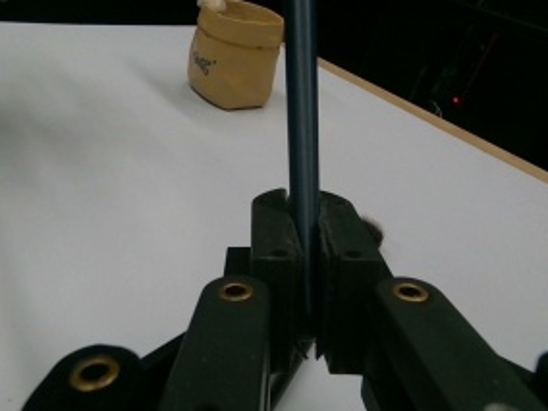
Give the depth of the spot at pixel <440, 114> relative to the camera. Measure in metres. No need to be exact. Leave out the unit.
1.91
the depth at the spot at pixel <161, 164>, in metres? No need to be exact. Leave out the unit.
0.27
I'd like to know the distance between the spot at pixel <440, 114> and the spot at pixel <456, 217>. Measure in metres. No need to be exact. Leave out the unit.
1.78
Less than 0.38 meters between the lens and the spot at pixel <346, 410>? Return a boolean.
True
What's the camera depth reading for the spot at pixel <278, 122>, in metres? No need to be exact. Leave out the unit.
0.37
